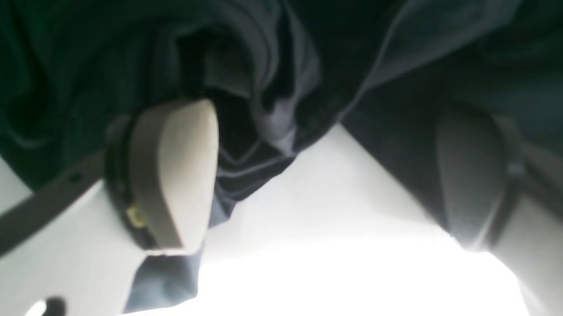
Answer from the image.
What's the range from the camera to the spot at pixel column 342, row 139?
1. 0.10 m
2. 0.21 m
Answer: 2
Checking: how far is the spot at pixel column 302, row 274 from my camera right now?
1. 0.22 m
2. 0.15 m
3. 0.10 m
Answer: 1
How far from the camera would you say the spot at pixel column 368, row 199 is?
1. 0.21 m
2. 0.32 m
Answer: 1
